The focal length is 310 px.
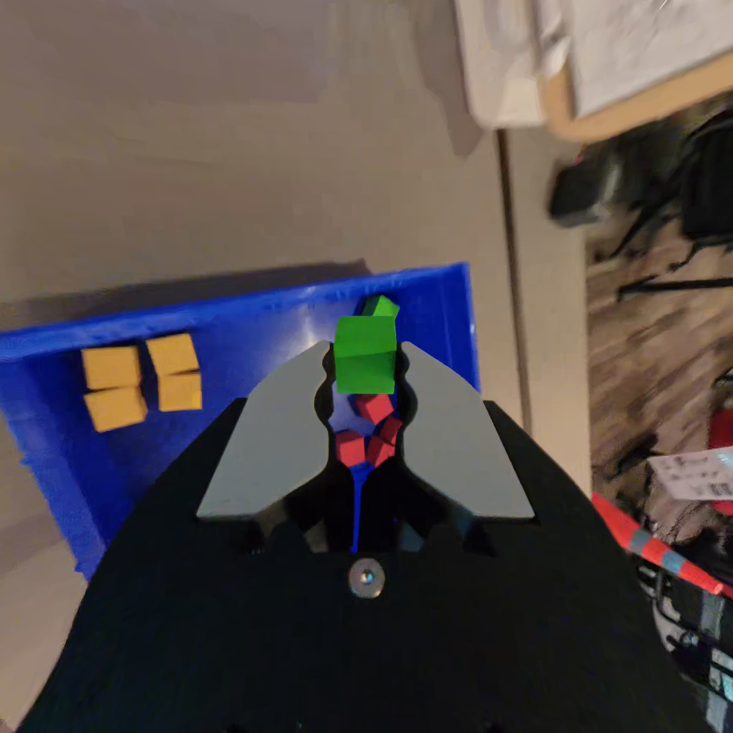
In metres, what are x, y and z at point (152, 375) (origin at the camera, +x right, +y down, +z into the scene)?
(-0.162, 0.007, 0.234)

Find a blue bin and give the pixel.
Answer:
(238, 313)

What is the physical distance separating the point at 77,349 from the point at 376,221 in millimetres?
265

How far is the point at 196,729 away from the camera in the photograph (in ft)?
0.12

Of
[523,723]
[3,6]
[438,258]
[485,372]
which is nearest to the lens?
[523,723]

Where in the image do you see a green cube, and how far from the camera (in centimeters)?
(364, 359), 12.3 centimeters

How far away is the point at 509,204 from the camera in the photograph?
39.3 cm

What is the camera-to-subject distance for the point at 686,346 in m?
2.56

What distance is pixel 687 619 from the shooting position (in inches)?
76.04

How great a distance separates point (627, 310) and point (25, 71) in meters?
2.65

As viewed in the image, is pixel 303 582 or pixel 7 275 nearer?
pixel 303 582

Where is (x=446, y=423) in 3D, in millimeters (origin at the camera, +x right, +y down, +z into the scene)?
(22, 16, 86)

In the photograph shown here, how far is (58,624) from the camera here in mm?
227

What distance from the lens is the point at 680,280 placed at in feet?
7.60

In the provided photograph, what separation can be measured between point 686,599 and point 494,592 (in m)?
3.04

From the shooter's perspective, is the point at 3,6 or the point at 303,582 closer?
the point at 303,582

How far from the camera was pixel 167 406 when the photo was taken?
219 millimetres

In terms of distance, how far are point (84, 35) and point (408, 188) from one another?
0.838 feet

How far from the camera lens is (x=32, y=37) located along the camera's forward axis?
184 mm
